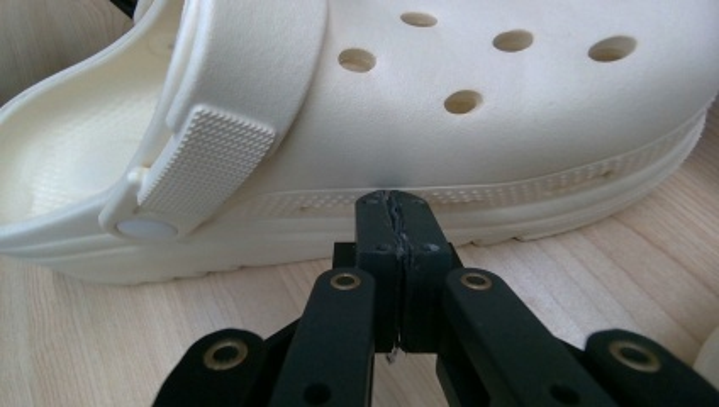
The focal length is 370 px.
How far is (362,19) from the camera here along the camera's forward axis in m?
0.091

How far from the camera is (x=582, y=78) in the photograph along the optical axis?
85 millimetres

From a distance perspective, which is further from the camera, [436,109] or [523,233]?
[523,233]

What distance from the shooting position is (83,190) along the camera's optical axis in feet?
0.542

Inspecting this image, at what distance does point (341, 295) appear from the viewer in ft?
0.224

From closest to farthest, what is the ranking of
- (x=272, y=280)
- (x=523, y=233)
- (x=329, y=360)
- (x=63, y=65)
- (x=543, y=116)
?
(x=329, y=360)
(x=543, y=116)
(x=523, y=233)
(x=272, y=280)
(x=63, y=65)

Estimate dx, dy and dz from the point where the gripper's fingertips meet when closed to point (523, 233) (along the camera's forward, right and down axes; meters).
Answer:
(0.006, 0.044, 0.003)

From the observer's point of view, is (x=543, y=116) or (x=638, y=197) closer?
(x=543, y=116)

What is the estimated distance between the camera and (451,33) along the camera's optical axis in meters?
0.092

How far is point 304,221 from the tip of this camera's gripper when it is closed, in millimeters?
27

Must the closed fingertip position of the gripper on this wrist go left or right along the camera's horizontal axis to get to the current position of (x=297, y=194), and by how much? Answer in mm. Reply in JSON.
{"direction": "left", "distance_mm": 25}

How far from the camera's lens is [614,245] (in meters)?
0.128

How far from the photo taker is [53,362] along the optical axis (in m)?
0.158

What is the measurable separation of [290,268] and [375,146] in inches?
3.06

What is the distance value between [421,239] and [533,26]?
61 mm

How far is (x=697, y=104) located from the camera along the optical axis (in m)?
0.093

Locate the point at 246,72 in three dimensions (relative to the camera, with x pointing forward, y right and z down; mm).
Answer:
(73, -22, -26)

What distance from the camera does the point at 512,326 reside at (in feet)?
0.199

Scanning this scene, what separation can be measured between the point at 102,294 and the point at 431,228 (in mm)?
160

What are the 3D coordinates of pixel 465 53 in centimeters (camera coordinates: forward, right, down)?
(8.9, 2.6, -3.6)

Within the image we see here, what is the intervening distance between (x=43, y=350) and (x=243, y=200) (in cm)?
13.9

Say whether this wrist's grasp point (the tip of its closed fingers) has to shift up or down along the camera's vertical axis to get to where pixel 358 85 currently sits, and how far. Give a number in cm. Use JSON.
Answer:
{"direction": "up", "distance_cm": 3.3}

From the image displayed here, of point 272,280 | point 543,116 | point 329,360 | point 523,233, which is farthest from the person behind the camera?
point 272,280

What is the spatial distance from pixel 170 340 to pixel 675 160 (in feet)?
0.612

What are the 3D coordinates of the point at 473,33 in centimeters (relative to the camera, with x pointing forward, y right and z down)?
(9.2, 2.9, -4.2)

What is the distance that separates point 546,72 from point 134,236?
0.414 feet

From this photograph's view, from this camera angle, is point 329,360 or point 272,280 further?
point 272,280
